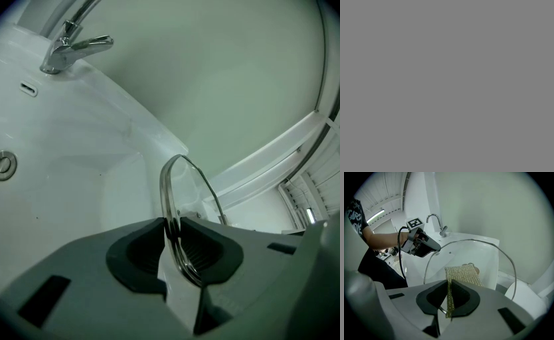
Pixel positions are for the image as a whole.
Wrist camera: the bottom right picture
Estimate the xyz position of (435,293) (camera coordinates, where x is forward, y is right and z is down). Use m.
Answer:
(0.065, -0.023, 0.061)

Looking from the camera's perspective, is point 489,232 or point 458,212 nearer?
point 489,232

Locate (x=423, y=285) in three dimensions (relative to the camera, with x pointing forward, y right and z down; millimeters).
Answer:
(69, -45, 52)

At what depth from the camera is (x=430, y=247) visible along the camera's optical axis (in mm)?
203

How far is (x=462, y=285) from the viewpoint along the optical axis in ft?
0.27

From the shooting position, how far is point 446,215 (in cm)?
57.7

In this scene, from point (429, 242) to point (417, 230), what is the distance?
69 mm

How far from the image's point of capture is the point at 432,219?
0.60 metres

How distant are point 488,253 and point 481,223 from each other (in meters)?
0.36

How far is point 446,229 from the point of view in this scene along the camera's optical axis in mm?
434

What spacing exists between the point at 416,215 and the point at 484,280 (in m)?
1.54

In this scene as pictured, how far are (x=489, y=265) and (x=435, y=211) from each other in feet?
2.86

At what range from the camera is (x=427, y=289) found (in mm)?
63

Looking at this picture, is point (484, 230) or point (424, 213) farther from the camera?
point (424, 213)

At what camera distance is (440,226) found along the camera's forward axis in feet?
1.56

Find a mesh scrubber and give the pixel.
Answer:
[463, 274]

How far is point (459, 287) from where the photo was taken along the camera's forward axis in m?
0.08
